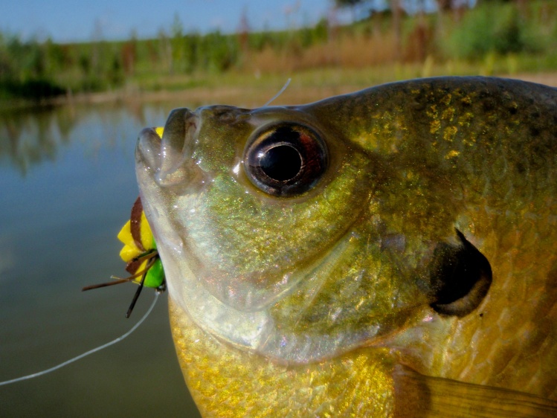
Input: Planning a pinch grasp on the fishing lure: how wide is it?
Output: 1.3 cm
